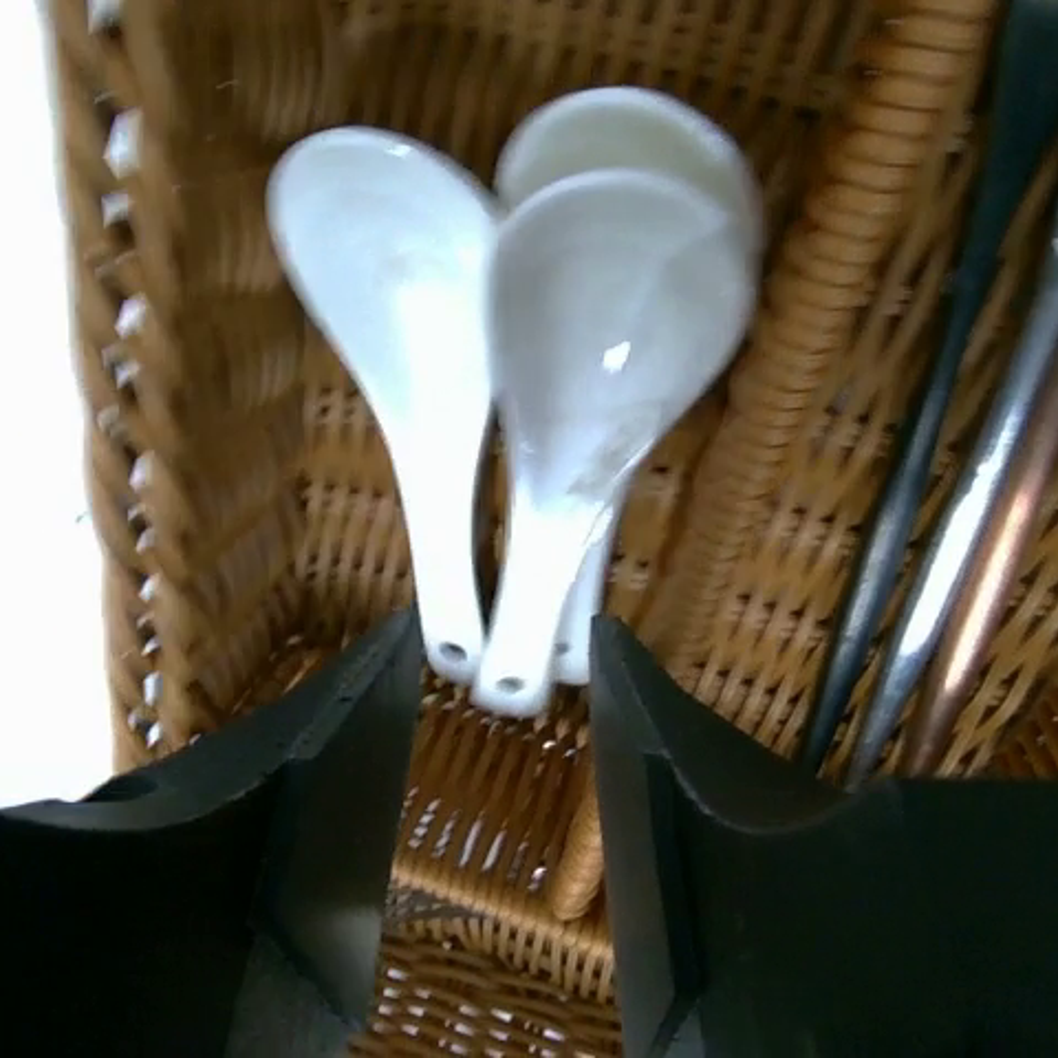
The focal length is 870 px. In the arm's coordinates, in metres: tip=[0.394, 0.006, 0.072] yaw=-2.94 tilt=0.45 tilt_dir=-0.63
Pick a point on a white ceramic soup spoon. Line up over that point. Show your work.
White ceramic soup spoon: pixel (627, 126)
Going straight down, the gripper lands at: (559, 532)
Gap right in the image ~ 0.013 m
Gap up in the image ~ 0.079 m
Image right, in the arm's axes = (cos(yaw), sin(yaw)) = (cos(-2.94), sin(-2.94)) = (-0.980, -0.200)
Image up, in the arm's axes = (-sin(yaw), cos(yaw)) = (0.200, -0.980)
Move = gap right * image right + gap up * image up = 0.013 * (-0.980, -0.200) + 0.079 * (0.200, -0.980) = (0.003, -0.080) m
Target = tip + move = (0.394, 0.006) + (0.003, -0.080) = (0.397, -0.074) m
Length of the move = sqrt(0.003**2 + (-0.080)**2) = 0.080 m
Lined up already (within 0.02 m)? 0.080 >= 0.02, so no
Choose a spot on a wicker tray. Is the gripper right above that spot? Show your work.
Wicker tray: pixel (247, 519)
Going straight down, the gripper lands at: (559, 532)
Gap right in the image ~ -0.063 m
Gap up in the image ~ 0.002 m
Image right, in the arm's axes = (cos(yaw), sin(yaw)) = (cos(-2.94), sin(-2.94)) = (-0.980, -0.200)
Image up, in the arm's axes = (-sin(yaw), cos(yaw)) = (0.200, -0.980)
Move = gap right * image right + gap up * image up = -0.063 * (-0.980, -0.200) + 0.002 * (0.200, -0.980) = (0.062, 0.011) m
Target = tip + move = (0.394, 0.006) + (0.062, 0.011) = (0.456, 0.017) m
Length of the move = sqrt(0.062**2 + 0.011**2) = 0.063 m
Lined up (within 0.02 m)? 0.063 >= 0.02, so no
